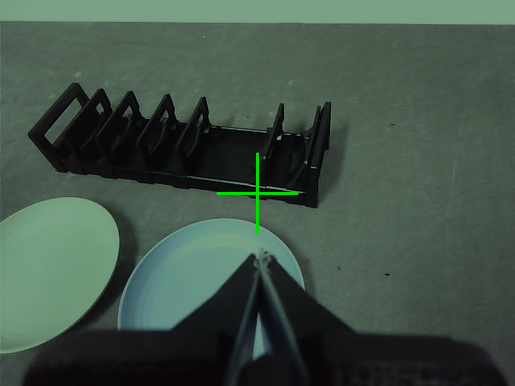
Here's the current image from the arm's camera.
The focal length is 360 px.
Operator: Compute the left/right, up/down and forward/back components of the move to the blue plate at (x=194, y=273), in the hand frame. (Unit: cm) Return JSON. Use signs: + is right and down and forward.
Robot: {"right_cm": -8.2, "down_cm": 17.5, "forward_cm": 25.3}
